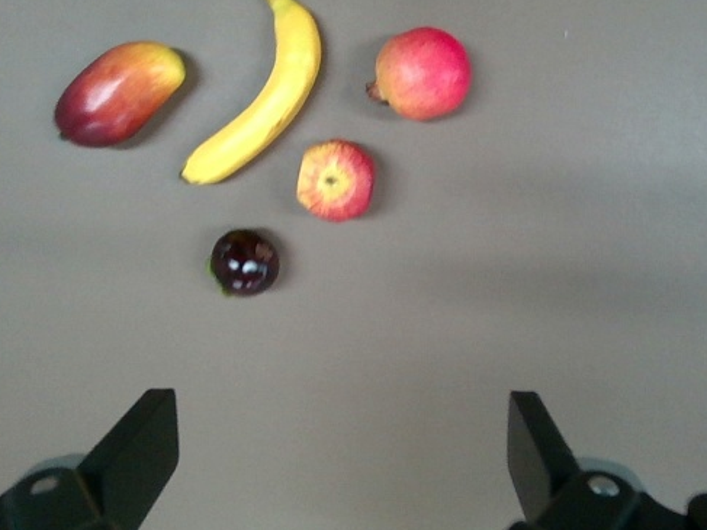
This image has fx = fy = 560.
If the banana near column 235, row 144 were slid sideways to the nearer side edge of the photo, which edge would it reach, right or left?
left
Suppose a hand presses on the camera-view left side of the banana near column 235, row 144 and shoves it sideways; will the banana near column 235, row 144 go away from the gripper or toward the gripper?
toward the gripper
